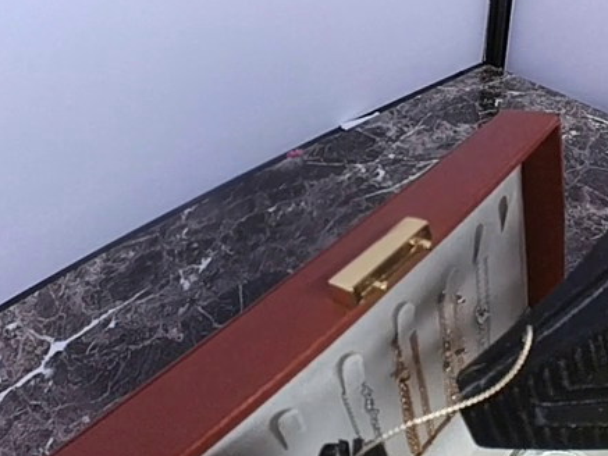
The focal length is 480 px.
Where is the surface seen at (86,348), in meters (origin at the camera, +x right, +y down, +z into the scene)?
(-0.190, 0.105, 0.381)

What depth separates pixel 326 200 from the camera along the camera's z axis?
502mm

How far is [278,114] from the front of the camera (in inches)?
22.59

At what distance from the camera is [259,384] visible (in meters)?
0.102

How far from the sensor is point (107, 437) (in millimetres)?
96

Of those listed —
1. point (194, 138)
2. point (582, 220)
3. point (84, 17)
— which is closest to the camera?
point (84, 17)

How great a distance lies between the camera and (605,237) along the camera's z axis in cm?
8.9

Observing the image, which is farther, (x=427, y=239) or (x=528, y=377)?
(x=427, y=239)

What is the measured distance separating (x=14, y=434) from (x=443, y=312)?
35.1cm

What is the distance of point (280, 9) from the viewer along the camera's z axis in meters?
0.498

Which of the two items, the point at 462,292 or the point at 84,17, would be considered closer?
the point at 462,292

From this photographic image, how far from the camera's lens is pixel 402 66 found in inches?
26.31

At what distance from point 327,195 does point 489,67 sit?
0.435 metres

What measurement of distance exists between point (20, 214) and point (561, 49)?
0.821 m

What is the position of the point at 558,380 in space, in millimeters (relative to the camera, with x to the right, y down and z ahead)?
(49, 30, 80)

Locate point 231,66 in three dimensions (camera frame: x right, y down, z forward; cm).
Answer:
(-8.1, -17.6, 50.0)

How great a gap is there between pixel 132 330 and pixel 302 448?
29.7 centimetres

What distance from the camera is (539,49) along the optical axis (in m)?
0.725

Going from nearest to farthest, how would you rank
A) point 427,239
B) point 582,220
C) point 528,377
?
point 528,377
point 427,239
point 582,220

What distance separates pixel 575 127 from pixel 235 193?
462mm

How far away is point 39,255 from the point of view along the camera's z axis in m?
0.458

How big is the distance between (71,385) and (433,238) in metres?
0.347

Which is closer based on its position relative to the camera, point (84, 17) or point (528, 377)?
point (528, 377)
